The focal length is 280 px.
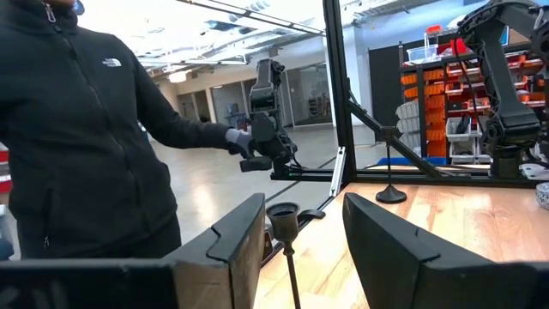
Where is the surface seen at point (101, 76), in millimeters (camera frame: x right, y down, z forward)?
(-314, -143, 500)

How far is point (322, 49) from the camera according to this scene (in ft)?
16.10

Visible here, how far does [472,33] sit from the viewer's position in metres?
0.64

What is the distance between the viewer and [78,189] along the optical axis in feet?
1.49

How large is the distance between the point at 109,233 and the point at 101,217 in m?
0.03

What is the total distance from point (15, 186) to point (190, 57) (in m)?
4.88

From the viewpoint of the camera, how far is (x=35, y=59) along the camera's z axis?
1.405ft

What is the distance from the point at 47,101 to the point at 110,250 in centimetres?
26.3

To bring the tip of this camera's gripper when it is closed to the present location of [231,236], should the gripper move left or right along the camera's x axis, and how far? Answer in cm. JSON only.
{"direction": "left", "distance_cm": 2.2}

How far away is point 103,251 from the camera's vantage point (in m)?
0.48

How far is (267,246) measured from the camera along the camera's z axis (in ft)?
1.59

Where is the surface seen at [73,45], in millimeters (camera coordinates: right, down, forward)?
(-343, -187, 468)

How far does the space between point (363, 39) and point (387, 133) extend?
182.96 inches

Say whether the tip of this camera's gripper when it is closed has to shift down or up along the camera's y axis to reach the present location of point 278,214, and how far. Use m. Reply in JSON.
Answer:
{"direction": "down", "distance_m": 0.033}

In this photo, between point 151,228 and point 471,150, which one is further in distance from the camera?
point 471,150

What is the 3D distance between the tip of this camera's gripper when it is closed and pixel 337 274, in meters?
0.35

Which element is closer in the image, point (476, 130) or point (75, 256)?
point (75, 256)

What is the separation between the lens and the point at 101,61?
50.6cm

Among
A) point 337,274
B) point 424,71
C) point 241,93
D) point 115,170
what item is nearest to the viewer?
point 337,274

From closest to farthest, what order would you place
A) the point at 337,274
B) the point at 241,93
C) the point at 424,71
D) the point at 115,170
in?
the point at 337,274, the point at 115,170, the point at 424,71, the point at 241,93

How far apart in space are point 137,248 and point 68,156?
0.21m

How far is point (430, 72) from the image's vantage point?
224.9cm

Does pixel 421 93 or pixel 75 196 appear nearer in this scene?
pixel 75 196

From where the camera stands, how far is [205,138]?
67.4cm

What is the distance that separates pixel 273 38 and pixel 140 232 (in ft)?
16.39

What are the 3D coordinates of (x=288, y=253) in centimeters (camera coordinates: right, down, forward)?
(1.2, 8.9, 25.4)

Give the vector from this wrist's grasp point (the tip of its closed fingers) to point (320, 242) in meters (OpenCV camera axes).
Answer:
(0.071, 0.139, 0.400)
